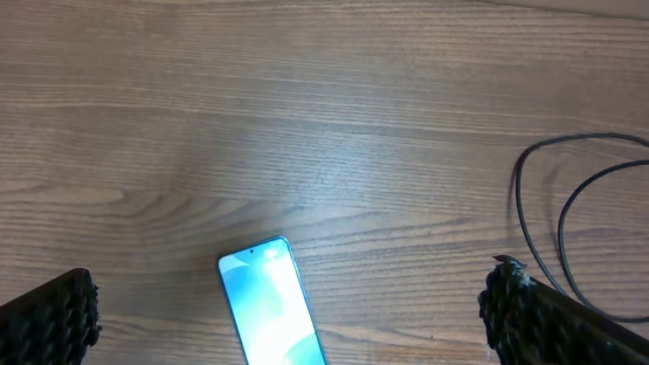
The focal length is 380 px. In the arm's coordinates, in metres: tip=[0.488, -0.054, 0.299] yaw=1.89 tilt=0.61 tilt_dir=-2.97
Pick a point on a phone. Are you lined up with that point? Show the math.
Phone: at (259, 271)
Spot straight below the gripper: (247, 231)
Gap right in the picture ~ 0.012 m
Gap up in the picture ~ -0.040 m
Picture right, in the arm's axes = (cos(yaw), sin(yaw)) = (cos(1.89), sin(1.89)) = (-0.314, 0.949)
Picture up, in the arm's axes = (-sin(yaw), cos(yaw)) = (-0.949, -0.314)
Move = gap right * picture right + gap up * picture up = 0.012 * (-0.314, 0.949) + (-0.040) * (-0.949, -0.314) = (0.034, 0.024) m
New position = tip + move = (0.488, -0.054) + (0.034, 0.024) = (0.522, -0.030) m
Distance to move = sqrt(0.034**2 + 0.024**2) = 0.042 m
Lined up (within 0.02 m)? 0.042 >= 0.02, so no
